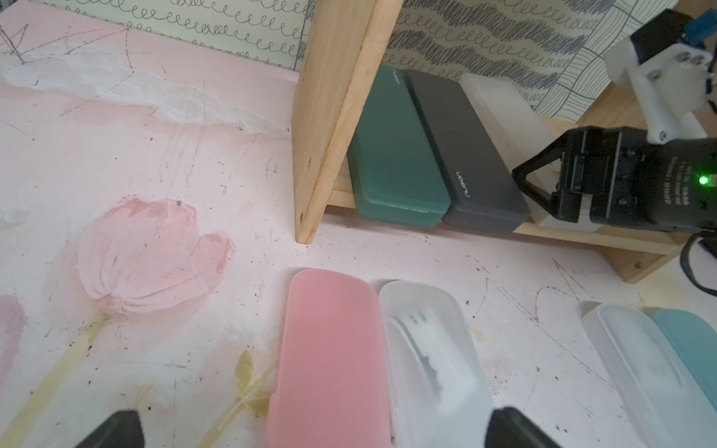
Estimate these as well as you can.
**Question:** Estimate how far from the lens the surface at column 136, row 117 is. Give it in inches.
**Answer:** 14 inches

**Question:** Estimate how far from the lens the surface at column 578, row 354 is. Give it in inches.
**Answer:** 14 inches

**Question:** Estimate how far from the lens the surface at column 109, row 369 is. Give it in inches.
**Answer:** 8 inches

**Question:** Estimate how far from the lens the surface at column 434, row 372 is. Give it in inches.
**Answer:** 11 inches

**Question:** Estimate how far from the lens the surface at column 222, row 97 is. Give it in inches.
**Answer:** 17 inches

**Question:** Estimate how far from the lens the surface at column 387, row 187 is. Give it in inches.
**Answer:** 11 inches

